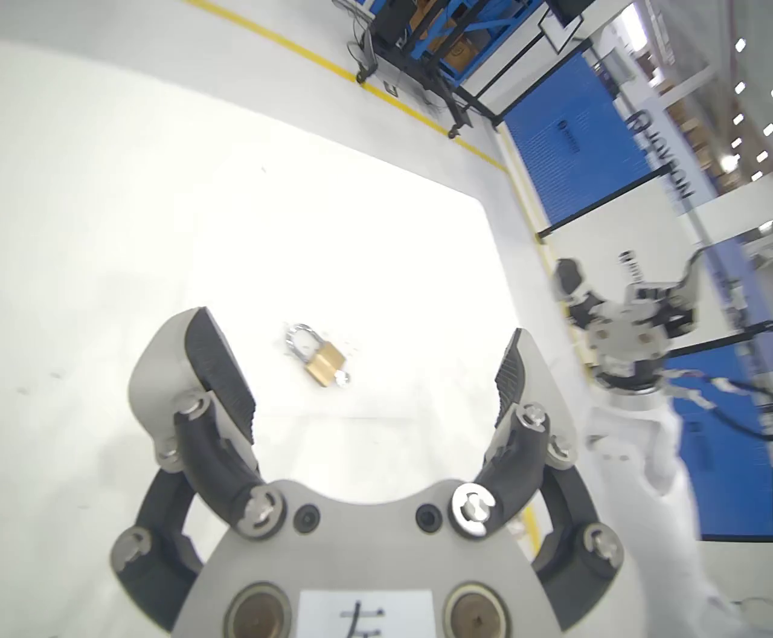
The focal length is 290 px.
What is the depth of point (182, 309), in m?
0.270
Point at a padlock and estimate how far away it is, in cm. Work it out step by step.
Location: (326, 364)
Endpoints: (290, 328), (346, 384)
Size in pixels = √((346 − 290)² + (384 − 328)²) = 79 px
Physical size ≈ 9.6 cm
Distance = focal length × physical size ÷ size in pixels = 290 × 9.6 ÷ 79 = 35.2 cm
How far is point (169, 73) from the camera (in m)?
1.096
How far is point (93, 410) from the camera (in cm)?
21.5
